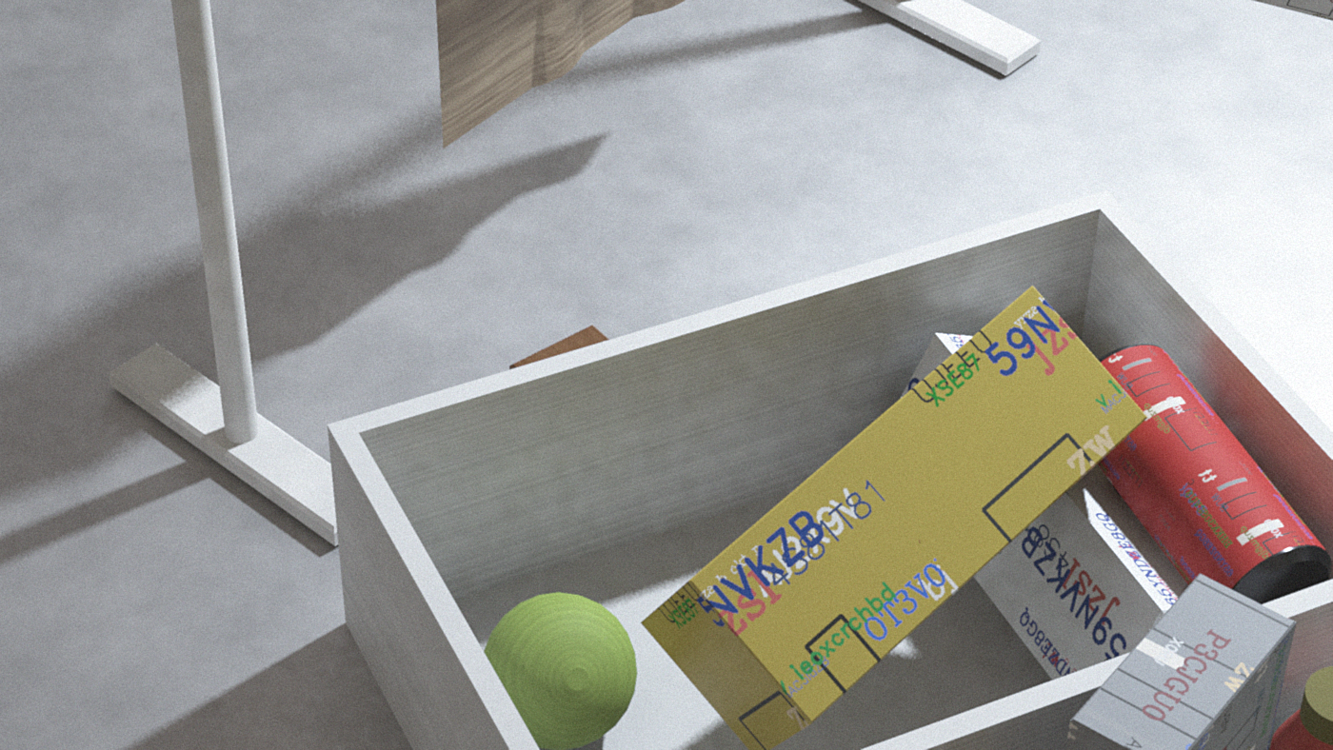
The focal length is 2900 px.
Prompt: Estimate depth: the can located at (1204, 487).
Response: approximately 1.19 m

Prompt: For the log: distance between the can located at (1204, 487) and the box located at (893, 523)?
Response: approximately 0.14 m

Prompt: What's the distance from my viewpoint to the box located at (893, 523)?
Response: approximately 1.14 m

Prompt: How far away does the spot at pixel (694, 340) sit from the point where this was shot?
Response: approximately 1.26 m

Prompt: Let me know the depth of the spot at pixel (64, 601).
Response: approximately 1.30 m

